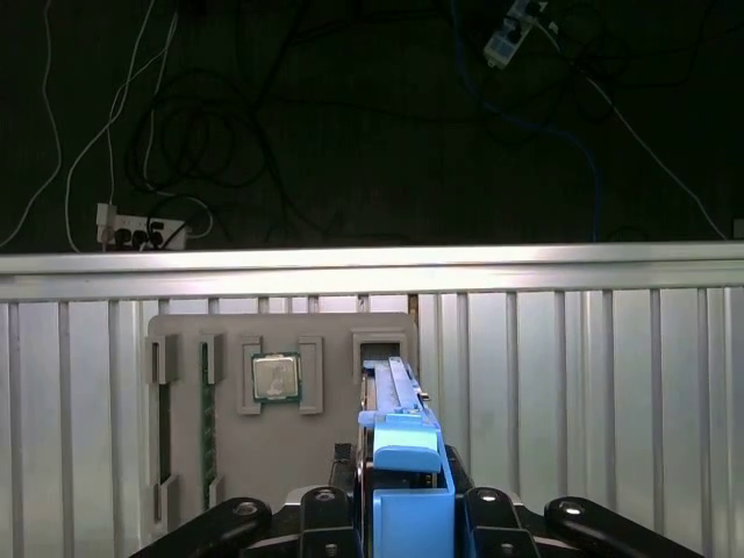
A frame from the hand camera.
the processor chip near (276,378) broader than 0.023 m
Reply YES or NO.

YES

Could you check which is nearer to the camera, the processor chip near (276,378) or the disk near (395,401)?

I'd say the disk.

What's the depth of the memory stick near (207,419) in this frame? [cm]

I'd estimate 34.1 cm.

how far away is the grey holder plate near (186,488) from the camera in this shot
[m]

The grey holder plate near (186,488) sits about 0.355 m away.

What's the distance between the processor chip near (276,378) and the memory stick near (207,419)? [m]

It comes to 0.059 m.

